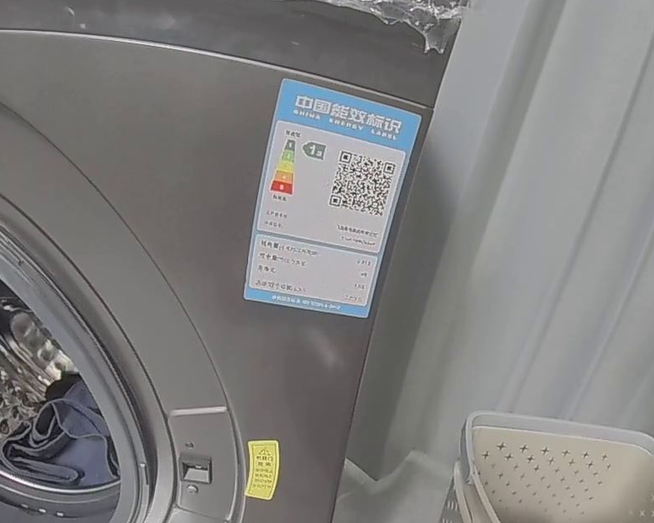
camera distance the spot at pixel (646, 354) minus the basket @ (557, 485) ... 8.6 inches
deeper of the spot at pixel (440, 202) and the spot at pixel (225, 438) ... the spot at pixel (440, 202)
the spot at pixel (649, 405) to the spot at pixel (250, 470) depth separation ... 23.5 inches
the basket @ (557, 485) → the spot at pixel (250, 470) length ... 23.5 inches
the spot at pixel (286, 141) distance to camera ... 8.2 inches
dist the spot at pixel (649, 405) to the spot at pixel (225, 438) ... 43.6 inches
